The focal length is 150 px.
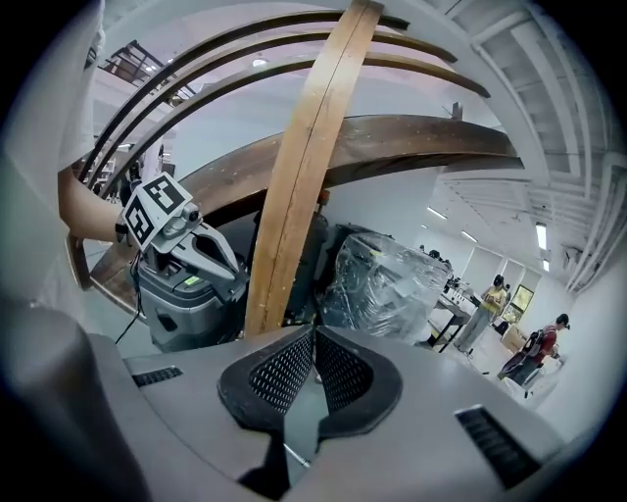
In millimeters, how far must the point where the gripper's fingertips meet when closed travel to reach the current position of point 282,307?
471

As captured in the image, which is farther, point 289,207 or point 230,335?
point 230,335

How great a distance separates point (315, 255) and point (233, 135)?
5.913ft

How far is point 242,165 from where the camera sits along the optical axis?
1.633 feet

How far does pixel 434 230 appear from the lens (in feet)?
12.807

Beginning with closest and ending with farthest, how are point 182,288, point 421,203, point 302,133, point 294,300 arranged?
point 302,133 → point 182,288 → point 294,300 → point 421,203

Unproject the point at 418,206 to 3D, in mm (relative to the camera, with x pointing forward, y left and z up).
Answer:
(1923, -1579, 712)

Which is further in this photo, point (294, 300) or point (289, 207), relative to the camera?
point (294, 300)

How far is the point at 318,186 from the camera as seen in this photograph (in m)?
0.411

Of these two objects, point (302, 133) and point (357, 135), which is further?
point (357, 135)

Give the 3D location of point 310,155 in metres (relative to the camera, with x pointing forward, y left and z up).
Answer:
(0.381, 0.013, 0.282)

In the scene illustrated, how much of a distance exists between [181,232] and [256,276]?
1.084ft

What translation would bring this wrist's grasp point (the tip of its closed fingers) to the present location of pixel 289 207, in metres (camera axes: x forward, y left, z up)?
(0.319, 0.068, 0.189)

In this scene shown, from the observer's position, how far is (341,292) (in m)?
0.962

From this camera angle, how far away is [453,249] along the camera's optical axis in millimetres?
4170

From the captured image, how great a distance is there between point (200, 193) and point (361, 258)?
2.817 ft

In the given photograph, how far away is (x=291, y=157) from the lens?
0.379 metres

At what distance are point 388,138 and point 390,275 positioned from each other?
629 mm

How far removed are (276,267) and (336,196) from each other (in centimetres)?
148.8

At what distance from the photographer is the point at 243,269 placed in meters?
0.853

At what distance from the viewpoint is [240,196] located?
536 millimetres

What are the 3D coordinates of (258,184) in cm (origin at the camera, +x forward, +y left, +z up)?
(52.9, 22.1, 26.8)

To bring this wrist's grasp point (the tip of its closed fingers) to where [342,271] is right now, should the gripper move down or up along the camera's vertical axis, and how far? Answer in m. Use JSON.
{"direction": "down", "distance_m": 0.067}

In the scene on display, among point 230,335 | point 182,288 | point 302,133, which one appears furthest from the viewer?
point 230,335

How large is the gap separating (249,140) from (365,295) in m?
2.070

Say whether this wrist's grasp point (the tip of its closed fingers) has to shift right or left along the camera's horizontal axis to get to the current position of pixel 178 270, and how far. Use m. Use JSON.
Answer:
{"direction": "left", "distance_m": 0.204}

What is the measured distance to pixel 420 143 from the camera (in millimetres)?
499
